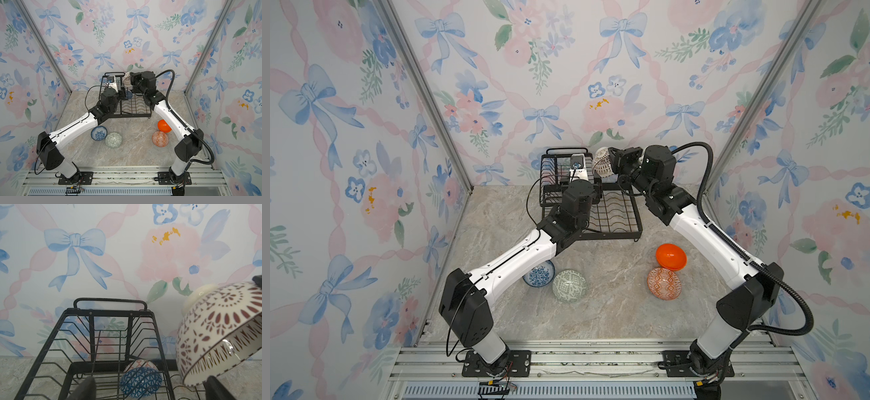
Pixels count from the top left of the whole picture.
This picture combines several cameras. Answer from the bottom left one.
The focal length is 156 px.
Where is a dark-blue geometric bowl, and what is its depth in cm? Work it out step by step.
Position in the image: (140, 382)
Edge pixels: (120, 389), (158, 370)
Span in the image = √((158 - 120)² + (389 - 370)²) = 42 px
Actual span ≈ 11.1 cm
Depth = focal length · actual span / span in the image = 156 · 11.1 / 42 = 41.2 cm
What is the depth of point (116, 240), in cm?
39.5
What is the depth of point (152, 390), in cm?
43.1
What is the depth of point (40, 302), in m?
0.451
